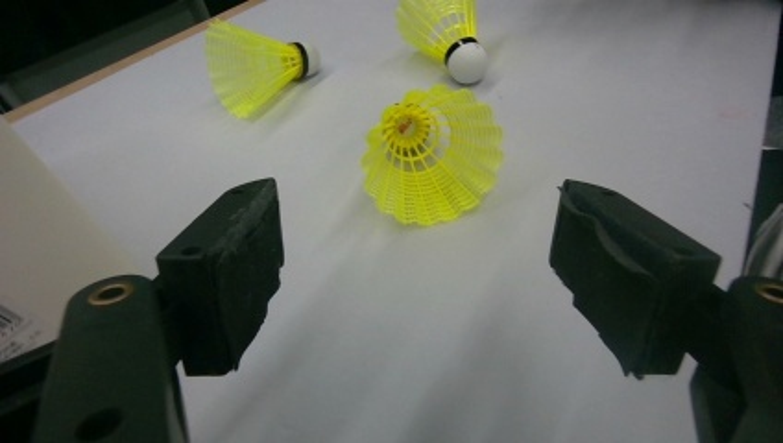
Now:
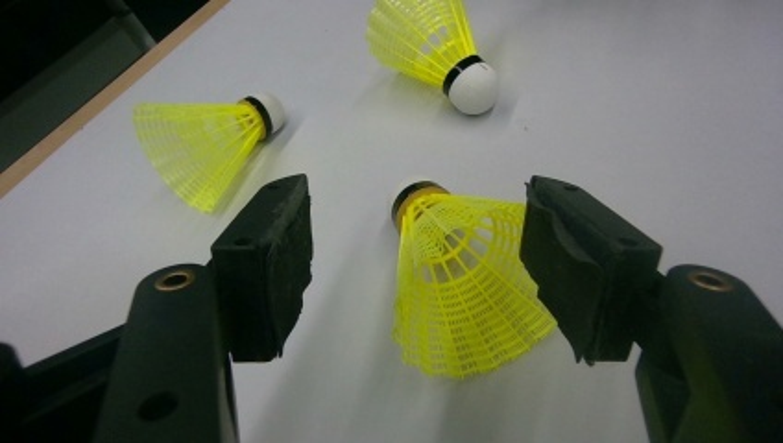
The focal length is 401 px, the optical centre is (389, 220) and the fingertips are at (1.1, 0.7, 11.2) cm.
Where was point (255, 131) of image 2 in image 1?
[294, 69]
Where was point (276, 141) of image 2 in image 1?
[307, 82]
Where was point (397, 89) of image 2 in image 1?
[413, 61]
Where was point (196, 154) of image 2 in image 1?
[245, 76]
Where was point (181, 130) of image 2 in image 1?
[239, 54]
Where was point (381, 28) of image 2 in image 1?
[407, 7]
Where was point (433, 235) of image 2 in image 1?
[406, 139]
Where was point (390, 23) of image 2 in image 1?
[415, 4]
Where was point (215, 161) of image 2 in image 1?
[257, 85]
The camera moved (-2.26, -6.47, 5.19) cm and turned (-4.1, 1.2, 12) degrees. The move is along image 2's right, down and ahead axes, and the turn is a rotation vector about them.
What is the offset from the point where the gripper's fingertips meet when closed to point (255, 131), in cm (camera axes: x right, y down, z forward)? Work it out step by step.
Same point in image 1: (294, 69)
Lens distortion: small
Corrected for the turn = (294, 69) rotated by (4.1, -1.2, -12) degrees = (249, 60)
Shift in y = 60 - 131 = -71 px
Pixels from centre = 60 - 220 = -160 px
Depth = (focal length * move down - pixels from centre * move ahead) / shift = (401 * (-6.47) - (-160) * 5.19) / (-71) = (-2594.47 - (-830.4)) / (-71) = -1764.07 / (-71) = 24.8 cm
Right of the camera = (x - centre x) * depth / focal length = (255 - 389) * 24.8 / 401 = -8.3 cm
Down from the camera = (y - centre y) * depth / focal length = (131 - 220) * 24.8 / 401 = -5.5 cm
Offset = (right, down, depth) - fingertips = (-8.3, -5.5, 24.8) - (1.1, 0.7, 11.2) = (-9.4, -6.2, 13.6) cm
Would closing now pinch that exact spot? no
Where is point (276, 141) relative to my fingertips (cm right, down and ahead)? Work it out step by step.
Same point in image 1: (307, 82)
Lens distortion: small
Corrected for the turn = (307, 82) rotated by (4.1, -1.2, -12) degrees = (265, 70)
Shift in y = 70 - 141 = -71 px
Pixels from centre = 70 - 220 = -150 px
Depth = (focal length * move down - pixels from centre * move ahead) / shift = (401 * (-6.47) - (-150) * 5.19) / (-71) = (-2594.47 - (-778.5)) / (-71) = -1815.97 / (-71) = 25.6 cm
Right of the camera = (x - centre x) * depth / focal length = (276 - 389) * 25.6 / 401 = -7.2 cm
Down from the camera = (y - centre y) * depth / focal length = (141 - 220) * 25.6 / 401 = -5.0 cm
Offset = (right, down, depth) - fingertips = (-7.2, -5.0, 25.6) - (1.1, 0.7, 11.2) = (-8.3, -5.7, 14.4) cm
Would closing now pinch that exact spot? no
